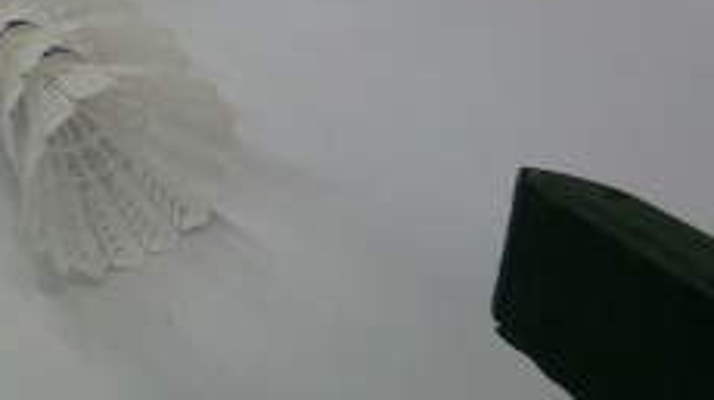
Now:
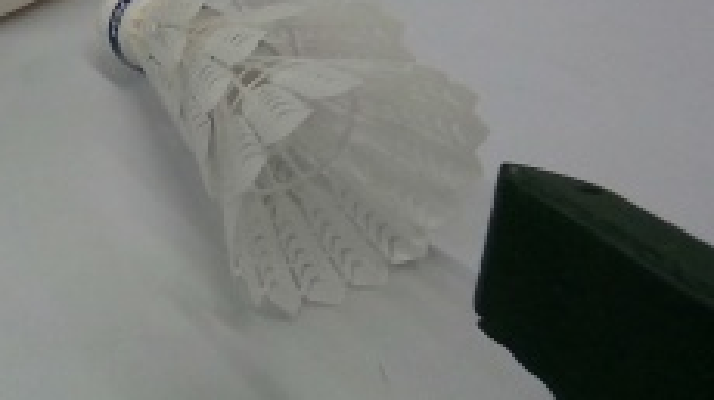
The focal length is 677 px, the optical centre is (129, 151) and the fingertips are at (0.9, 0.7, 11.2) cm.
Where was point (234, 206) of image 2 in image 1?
[27, 188]
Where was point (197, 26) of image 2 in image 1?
[15, 40]
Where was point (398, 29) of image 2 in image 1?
[172, 35]
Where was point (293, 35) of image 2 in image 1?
[97, 44]
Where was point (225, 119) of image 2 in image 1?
[31, 119]
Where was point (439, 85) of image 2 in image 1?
[194, 80]
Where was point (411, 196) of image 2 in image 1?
[195, 173]
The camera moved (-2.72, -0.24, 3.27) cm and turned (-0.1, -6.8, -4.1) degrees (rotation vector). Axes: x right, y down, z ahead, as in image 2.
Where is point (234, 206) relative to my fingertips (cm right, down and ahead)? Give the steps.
Match in image 1: (27, 188)
Lens distortion: small
Corrected for the turn = (27, 188) rotated by (0.1, 6.8, 4.1) degrees = (106, 182)
Disparity in x = 106 − 234 = -128 px
Pixels from centre = 106 − 129 = -23 px
Depth = (focal length × move right − pixels from centre × move ahead) / disparity = (677 × (-2.72) − (-23) × 3.27) / (-128) = (-1841.44 − (-75.21)) / (-128) = -1766.23 / (-128) = 13.8 cm
Right of the camera = (x − centre x) × depth / focal length = (234 − 129) × 13.8 / 677 = 2.1 cm
Down from the camera = (y − centre y) × depth / focal length = (206 − 151) × 13.8 / 677 = 1.1 cm
Offset = (right, down, depth) − fingertips = (2.1, 1.1, 13.8) − (0.9, 0.7, 11.2) = (1.2, 0.4, 2.6) cm
Between the fingers? no
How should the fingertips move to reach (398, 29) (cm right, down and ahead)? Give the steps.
Match in image 1: (172, 35)
Lens distortion: small
Corrected for the turn = (172, 35) rotated by (0.1, 6.8, 4.1) degrees = (262, 38)
Disparity in x = 262 − 398 = -136 px
Pixels from centre = 262 − 129 = 133 px
Depth = (focal length × move right − pixels from centre × move ahead) / disparity = (677 × (-2.72) − 133 × 3.27) / (-136) = (-1841.44 − 434.91) / (-136) = -2276.35 / (-136) = 16.7 cm
Right of the camera = (x − centre x) × depth / focal length = (398 − 129) × 16.7 / 677 = 6.6 cm
Down from the camera = (y − centre y) × depth / focal length = (29 − 151) × 16.7 / 677 = -3.0 cm
Offset = (right, down, depth) − fingertips = (6.6, -3.0, 16.7) − (0.9, 0.7, 11.2) = (5.7, -3.7, 5.5) cm
Between the fingers? no
